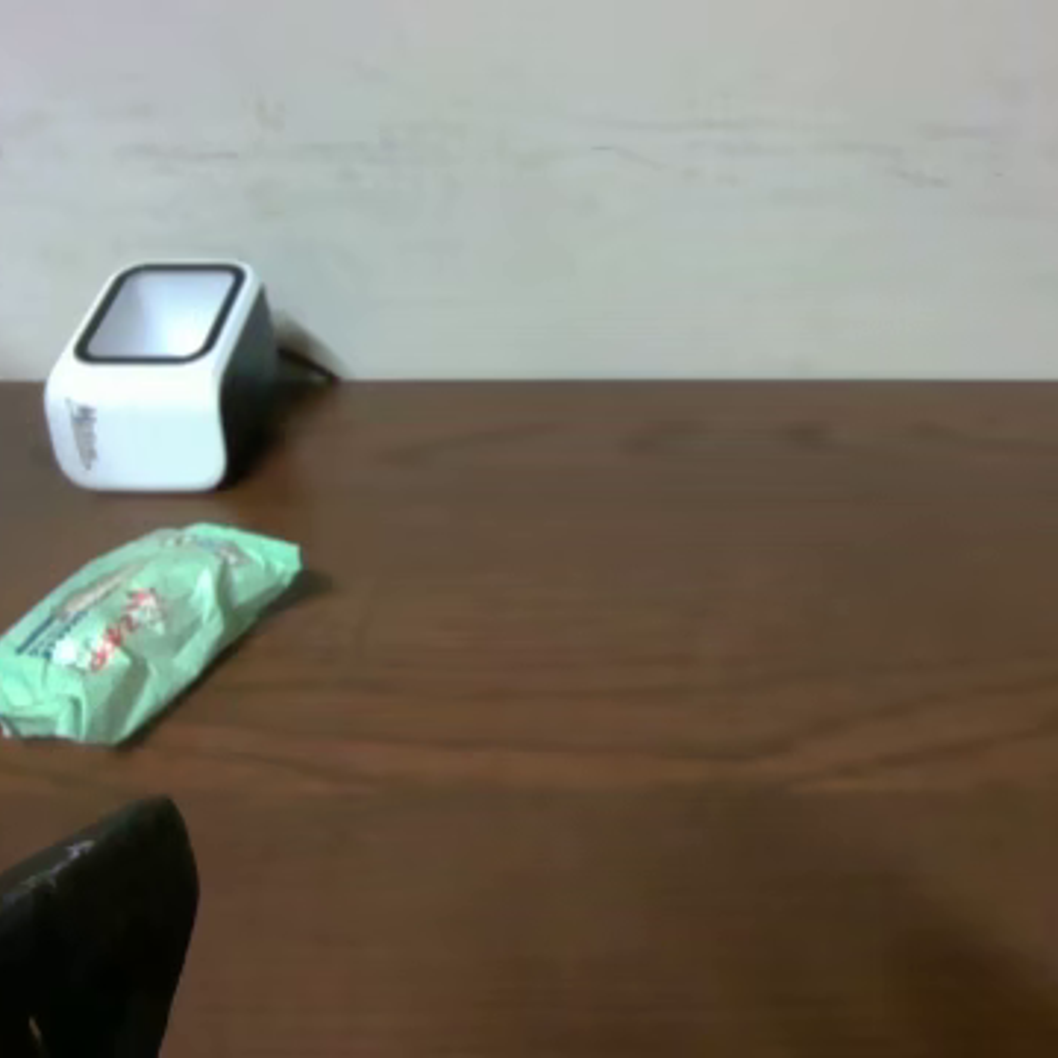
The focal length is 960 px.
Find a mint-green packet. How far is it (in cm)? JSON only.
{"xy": [95, 659], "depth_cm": 32.6}
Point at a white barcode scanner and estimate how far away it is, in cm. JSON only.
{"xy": [163, 383], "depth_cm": 46.0}
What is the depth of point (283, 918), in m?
0.272
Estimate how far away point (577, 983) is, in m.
0.256
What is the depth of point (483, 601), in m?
0.406
